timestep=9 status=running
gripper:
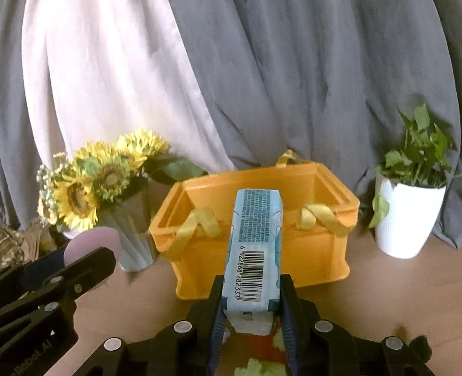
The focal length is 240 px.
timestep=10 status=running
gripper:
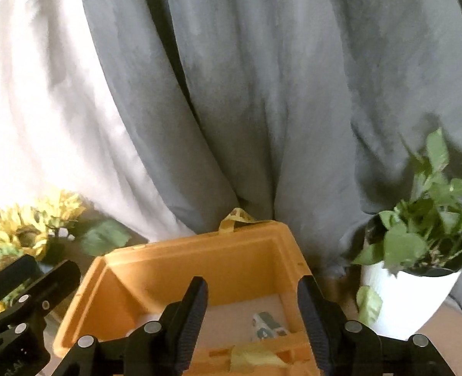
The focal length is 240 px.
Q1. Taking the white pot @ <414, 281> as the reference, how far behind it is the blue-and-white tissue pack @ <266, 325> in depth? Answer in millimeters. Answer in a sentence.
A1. The blue-and-white tissue pack @ <266, 325> is farther from the camera than the white pot @ <414, 281> by 129 millimetres.

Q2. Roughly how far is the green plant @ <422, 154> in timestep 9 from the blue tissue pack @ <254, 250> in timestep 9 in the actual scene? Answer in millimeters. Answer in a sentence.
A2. The estimated distance from the blue tissue pack @ <254, 250> in timestep 9 to the green plant @ <422, 154> in timestep 9 is 352 millimetres.

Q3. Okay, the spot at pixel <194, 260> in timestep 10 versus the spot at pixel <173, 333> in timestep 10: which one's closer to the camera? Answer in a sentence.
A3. In the depth comparison of the spot at pixel <194, 260> in timestep 10 and the spot at pixel <173, 333> in timestep 10, the closer one is the spot at pixel <173, 333> in timestep 10.

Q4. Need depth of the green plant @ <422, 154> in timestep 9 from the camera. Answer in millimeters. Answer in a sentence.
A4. The green plant @ <422, 154> in timestep 9 appears at a camera distance of 280 millimetres.

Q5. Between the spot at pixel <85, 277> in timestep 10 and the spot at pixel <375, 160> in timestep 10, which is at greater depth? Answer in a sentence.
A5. Comparing the spot at pixel <85, 277> in timestep 10 with the spot at pixel <375, 160> in timestep 10, the object at greater depth is the spot at pixel <375, 160> in timestep 10.

